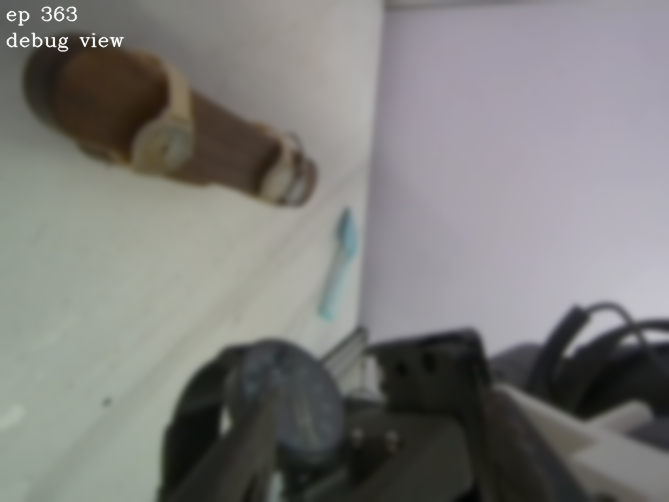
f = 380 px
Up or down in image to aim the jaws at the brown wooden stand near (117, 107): up
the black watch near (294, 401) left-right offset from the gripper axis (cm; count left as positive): 2.8
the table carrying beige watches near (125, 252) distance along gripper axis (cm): 18.1
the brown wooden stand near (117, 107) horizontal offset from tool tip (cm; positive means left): 13.7
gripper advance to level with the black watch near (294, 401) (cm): 1.5
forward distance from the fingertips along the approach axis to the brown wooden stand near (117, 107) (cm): 12.9
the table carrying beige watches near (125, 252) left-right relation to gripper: left
